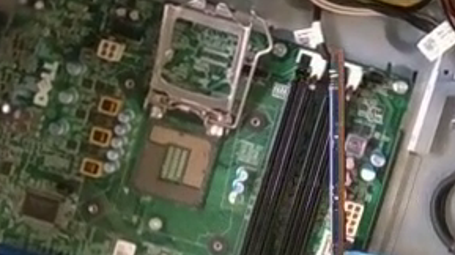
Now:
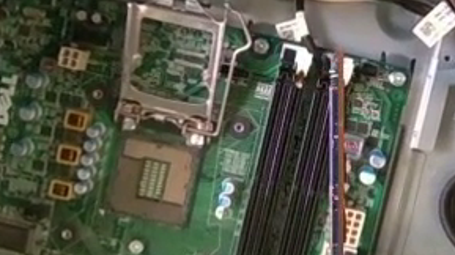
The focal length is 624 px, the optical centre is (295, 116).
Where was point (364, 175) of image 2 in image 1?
[365, 172]
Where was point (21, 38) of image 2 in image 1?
[64, 29]
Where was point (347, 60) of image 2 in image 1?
[355, 68]
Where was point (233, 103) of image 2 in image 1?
[252, 99]
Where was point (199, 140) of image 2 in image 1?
[218, 131]
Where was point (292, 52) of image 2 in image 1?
[307, 58]
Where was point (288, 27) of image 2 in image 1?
[305, 34]
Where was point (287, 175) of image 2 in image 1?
[296, 167]
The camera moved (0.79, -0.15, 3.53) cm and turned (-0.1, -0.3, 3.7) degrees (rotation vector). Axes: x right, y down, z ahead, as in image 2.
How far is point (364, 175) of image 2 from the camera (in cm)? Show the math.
Same point in image 1: (365, 172)
Lens distortion: small
Without the rotation = (365, 172) rotated by (0.1, 0.3, -3.7) degrees = (372, 166)
Shift in y = 166 - 175 = -9 px, too small to triangulate
Depth by eye ~ 31.7 cm
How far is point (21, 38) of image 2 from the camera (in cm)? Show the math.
Same point in image 1: (64, 29)
Lens distortion: small
Without the rotation = (64, 29) rotated by (0.1, 0.3, -3.7) degrees = (63, 43)
Shift in x = 63 - 21 = 42 px
Pixels from centre = 63 - 295 = -232 px
Depth = (focal length * move right - pixels from centre * move ahead) / shift = (624 * 0.79 - (-232) * 3.53) / 42 = (492.96 - (-818.96)) / 42 = 1311.92 / 42 = 31.2 cm
